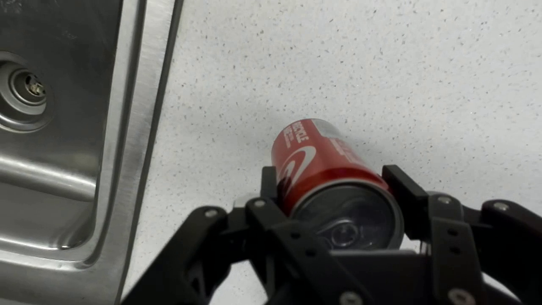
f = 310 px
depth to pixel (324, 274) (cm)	7.9
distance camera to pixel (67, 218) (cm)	40.5
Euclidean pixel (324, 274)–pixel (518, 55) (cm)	34.5
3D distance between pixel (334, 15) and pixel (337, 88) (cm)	6.8
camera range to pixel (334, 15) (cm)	28.1
